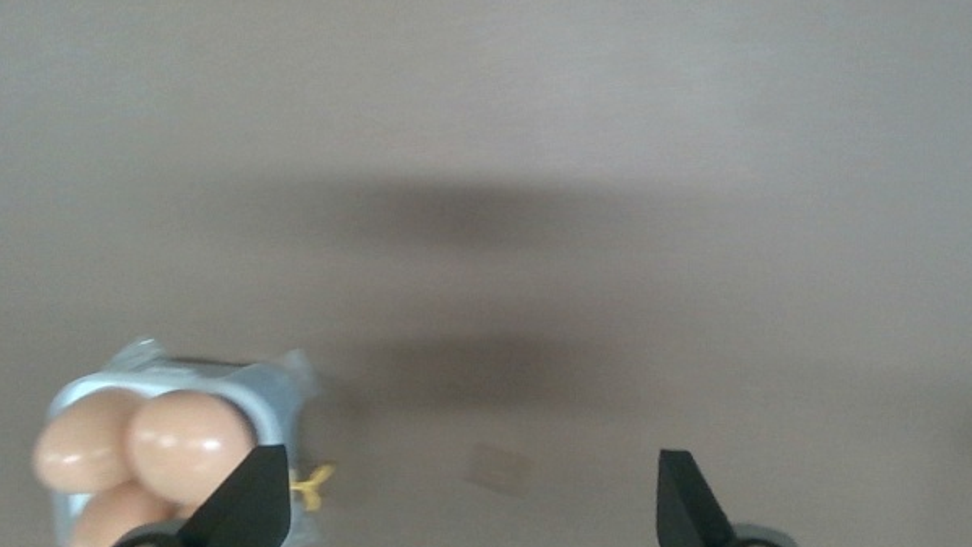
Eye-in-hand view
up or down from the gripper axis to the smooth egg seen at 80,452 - Down.
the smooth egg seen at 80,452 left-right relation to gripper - Left.
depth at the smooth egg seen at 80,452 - 0.263m.
